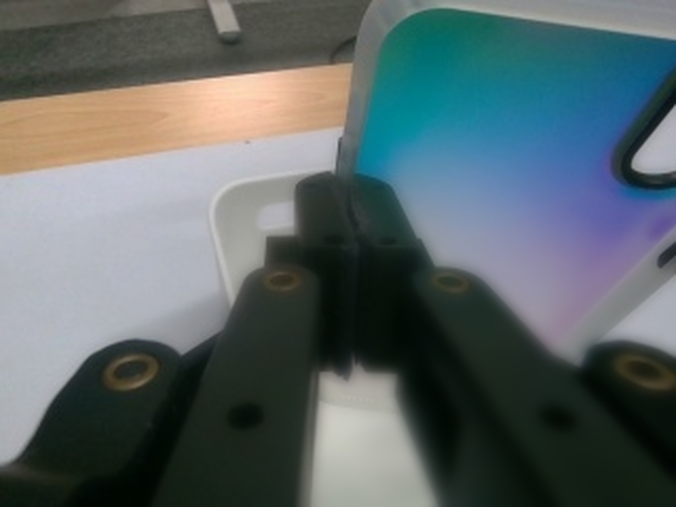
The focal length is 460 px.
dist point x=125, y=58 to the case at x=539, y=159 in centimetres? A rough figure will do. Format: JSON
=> {"answer_cm": 144}
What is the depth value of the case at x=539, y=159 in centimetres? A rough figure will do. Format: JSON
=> {"answer_cm": 12}
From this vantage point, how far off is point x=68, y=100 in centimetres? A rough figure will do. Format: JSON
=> {"answer_cm": 37}
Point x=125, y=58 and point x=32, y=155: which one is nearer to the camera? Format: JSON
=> {"answer": "point x=32, y=155"}
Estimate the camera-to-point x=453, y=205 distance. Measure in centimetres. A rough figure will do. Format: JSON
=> {"answer_cm": 13}
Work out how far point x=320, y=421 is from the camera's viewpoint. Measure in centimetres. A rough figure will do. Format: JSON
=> {"answer_cm": 26}
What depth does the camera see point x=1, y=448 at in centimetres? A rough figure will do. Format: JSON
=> {"answer_cm": 22}
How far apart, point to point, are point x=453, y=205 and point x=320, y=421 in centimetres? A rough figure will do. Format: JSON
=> {"answer_cm": 17}
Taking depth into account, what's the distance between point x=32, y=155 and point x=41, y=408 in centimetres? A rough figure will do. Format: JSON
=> {"answer_cm": 21}
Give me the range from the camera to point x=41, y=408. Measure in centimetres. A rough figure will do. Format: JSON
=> {"answer_cm": 23}
